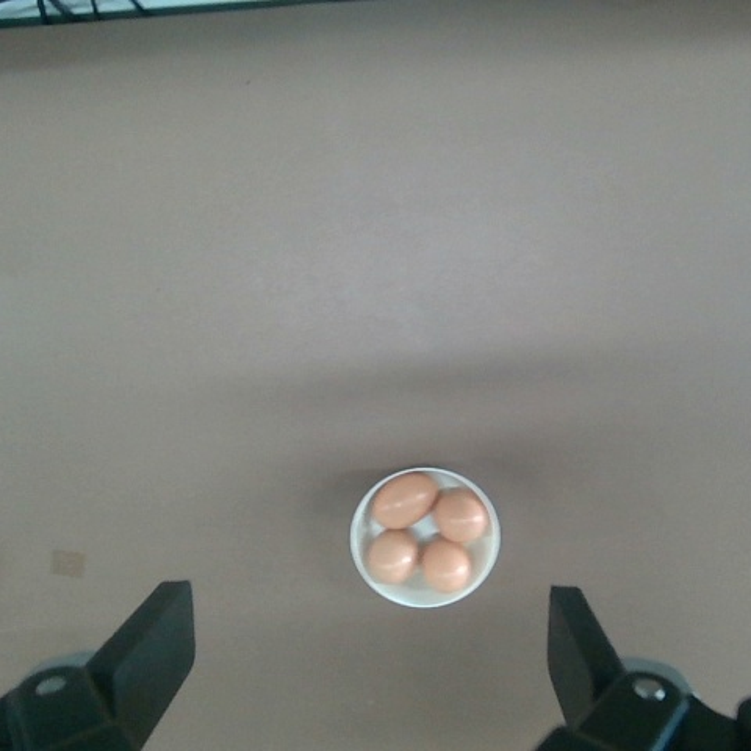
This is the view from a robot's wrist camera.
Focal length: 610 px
**Question:** At the same range, which of the bowl @ (x=410, y=593) or the brown egg @ (x=407, y=496) would return more points to a depth camera?
Options: the brown egg | the bowl
**Answer:** the bowl

**Question:** Suppose a drawer is sized exactly for the brown egg @ (x=407, y=496). Could the bowl @ (x=410, y=593) go in it?
Options: no | yes
**Answer:** no

